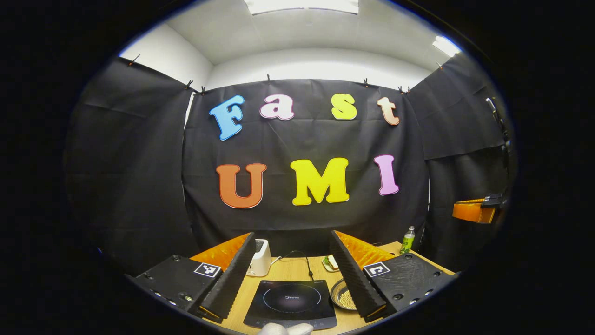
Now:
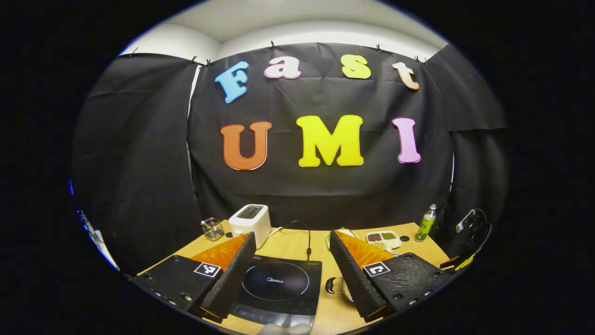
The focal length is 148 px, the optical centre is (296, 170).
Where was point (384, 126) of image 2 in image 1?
[366, 165]
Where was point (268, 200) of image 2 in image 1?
[265, 234]
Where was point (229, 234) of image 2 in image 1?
hidden
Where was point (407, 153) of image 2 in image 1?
[387, 186]
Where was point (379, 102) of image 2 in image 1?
[362, 142]
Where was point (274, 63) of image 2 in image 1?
[269, 101]
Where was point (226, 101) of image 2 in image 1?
[221, 138]
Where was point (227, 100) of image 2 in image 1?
[222, 137]
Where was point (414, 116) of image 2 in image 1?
[393, 150]
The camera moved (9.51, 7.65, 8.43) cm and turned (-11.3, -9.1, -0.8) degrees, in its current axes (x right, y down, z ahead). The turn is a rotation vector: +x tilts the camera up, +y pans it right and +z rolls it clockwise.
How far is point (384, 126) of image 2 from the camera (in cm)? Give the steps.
Match in image 1: (366, 165)
Lens distortion: too large to triangulate
Estimated depth ≈ 66.1 cm
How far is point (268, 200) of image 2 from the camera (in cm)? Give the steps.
Match in image 1: (265, 234)
Lens distortion: too large to triangulate
Estimated depth ≈ 77.1 cm
